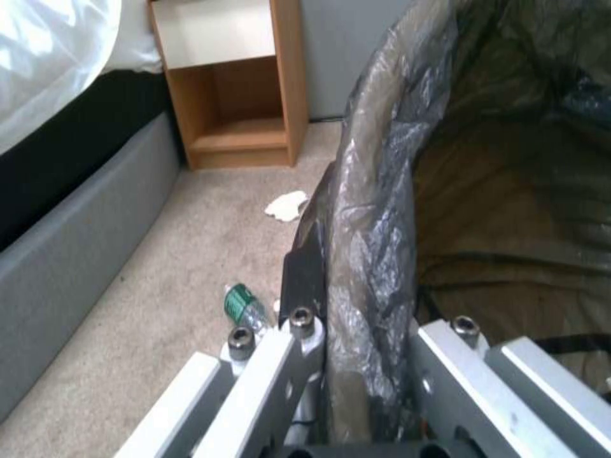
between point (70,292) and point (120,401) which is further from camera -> The farther one is point (70,292).
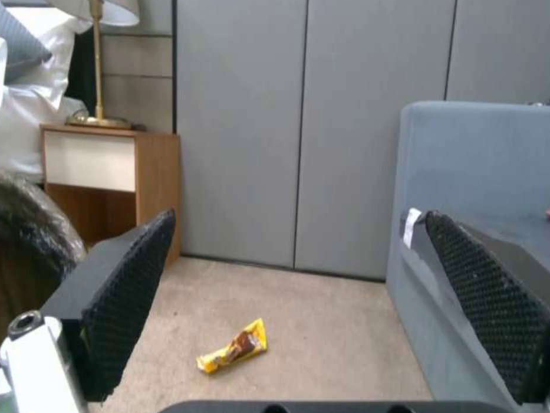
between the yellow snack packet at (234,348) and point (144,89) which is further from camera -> The farther one is point (144,89).
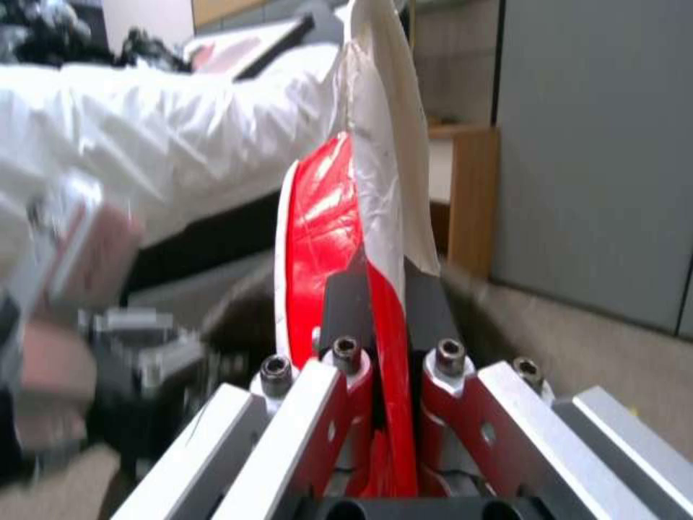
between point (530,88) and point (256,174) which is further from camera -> The farther one is point (530,88).
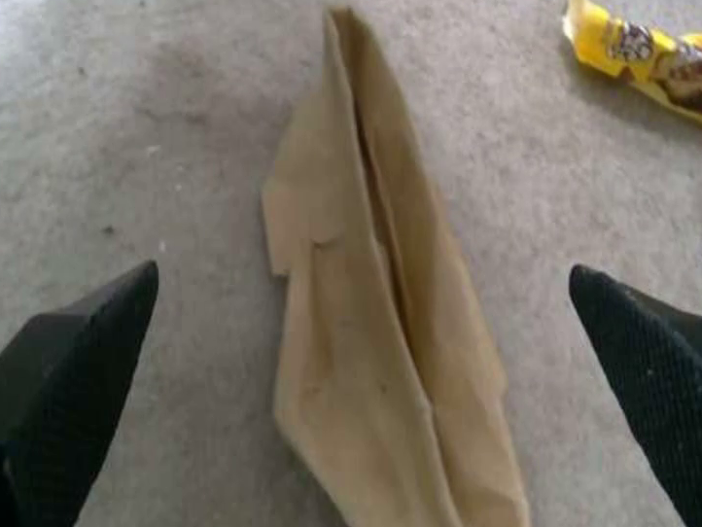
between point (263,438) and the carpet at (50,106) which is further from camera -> The farther one is the carpet at (50,106).
